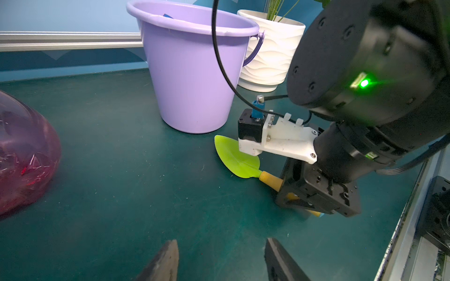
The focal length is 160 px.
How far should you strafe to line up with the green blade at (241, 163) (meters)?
right by 0.032

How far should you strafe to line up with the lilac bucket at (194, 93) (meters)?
left by 0.046

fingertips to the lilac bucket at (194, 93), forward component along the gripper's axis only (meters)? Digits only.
0.207

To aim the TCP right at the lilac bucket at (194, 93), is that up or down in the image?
up

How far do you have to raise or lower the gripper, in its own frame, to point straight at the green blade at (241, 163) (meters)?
down by 0.052

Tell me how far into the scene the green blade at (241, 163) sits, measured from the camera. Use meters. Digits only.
0.265

